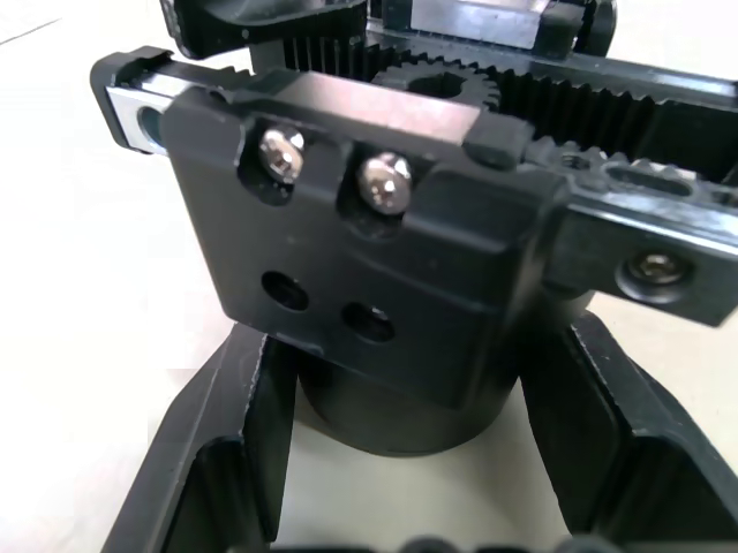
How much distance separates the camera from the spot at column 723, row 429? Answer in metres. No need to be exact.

Roughly 0.10 m from the viewpoint.

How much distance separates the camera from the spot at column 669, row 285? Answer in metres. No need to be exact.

Roughly 0.05 m from the viewpoint.

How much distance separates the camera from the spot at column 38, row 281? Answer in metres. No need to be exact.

Roughly 0.12 m from the viewpoint.

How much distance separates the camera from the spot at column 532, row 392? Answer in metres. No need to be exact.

Roughly 0.08 m from the viewpoint.

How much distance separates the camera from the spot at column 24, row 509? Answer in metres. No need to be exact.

Roughly 0.08 m from the viewpoint.

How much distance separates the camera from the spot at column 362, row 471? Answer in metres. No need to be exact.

Roughly 0.09 m from the viewpoint.

